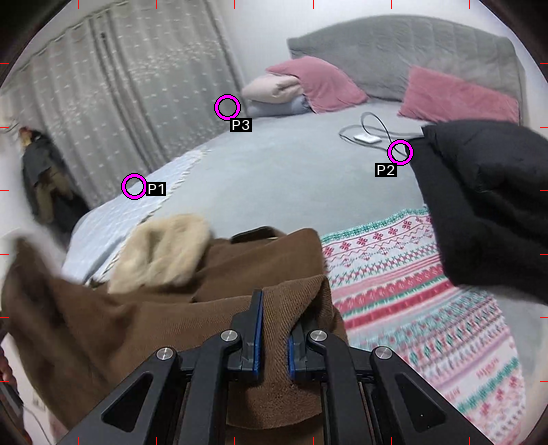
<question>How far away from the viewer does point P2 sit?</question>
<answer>522 millimetres from the camera.</answer>
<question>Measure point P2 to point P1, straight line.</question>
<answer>Looks like 1385 millimetres.</answer>
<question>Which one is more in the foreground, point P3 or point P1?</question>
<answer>Point P1 is in front.</answer>
